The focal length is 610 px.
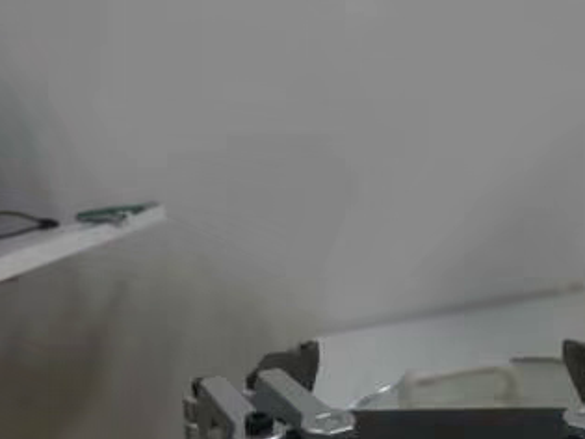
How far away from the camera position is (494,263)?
718mm

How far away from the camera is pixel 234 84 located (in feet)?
2.56

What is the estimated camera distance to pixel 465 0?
0.67 m

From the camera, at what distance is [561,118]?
25.98 inches

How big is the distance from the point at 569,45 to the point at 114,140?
580 millimetres

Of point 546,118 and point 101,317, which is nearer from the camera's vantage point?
point 546,118

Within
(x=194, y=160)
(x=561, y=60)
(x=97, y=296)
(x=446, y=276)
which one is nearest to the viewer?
(x=561, y=60)

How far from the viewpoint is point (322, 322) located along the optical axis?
31.63 inches

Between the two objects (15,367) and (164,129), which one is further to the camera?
(15,367)

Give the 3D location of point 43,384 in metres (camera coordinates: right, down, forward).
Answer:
(-0.350, 0.237, 0.963)

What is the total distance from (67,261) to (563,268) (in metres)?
0.66

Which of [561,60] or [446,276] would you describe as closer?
[561,60]

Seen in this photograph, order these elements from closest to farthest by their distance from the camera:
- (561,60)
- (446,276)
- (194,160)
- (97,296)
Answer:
(561,60)
(446,276)
(194,160)
(97,296)

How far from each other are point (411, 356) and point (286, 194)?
264 millimetres

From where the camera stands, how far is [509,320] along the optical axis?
2.150 ft

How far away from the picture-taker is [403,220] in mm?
744

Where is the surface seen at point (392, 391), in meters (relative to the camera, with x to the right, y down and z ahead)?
(0.095, 0.160, 0.566)

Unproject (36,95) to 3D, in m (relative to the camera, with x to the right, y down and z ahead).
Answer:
(-0.328, -0.162, 0.871)

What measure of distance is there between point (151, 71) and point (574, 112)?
1.712ft

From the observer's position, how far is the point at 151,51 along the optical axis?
80.7cm

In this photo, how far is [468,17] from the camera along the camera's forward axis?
67.2 cm

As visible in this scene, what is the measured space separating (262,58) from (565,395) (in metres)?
0.52

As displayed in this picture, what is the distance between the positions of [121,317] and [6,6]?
429 mm
